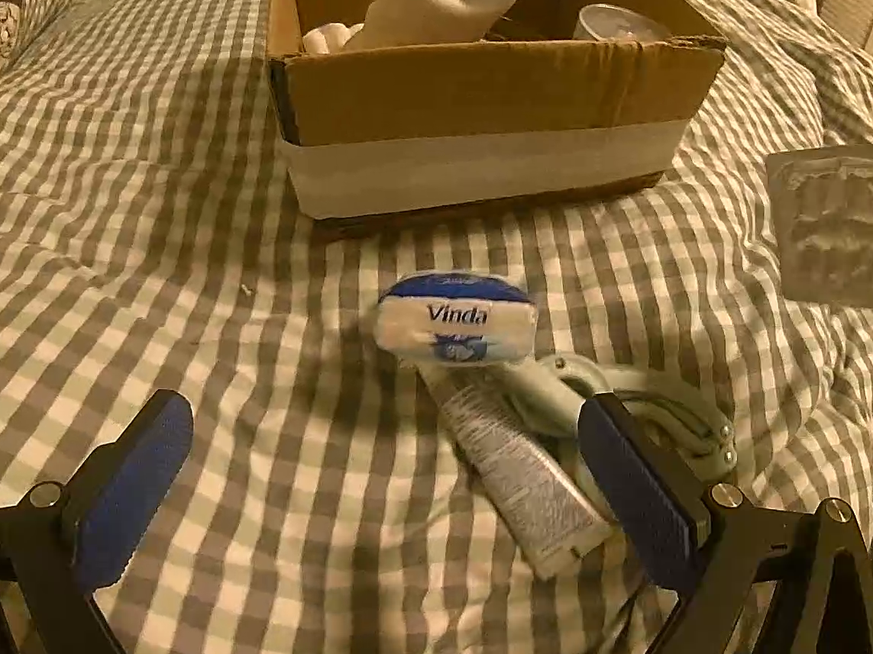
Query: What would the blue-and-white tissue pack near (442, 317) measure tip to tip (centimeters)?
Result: 5.0 centimeters
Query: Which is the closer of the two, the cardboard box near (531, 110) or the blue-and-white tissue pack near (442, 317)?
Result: The blue-and-white tissue pack
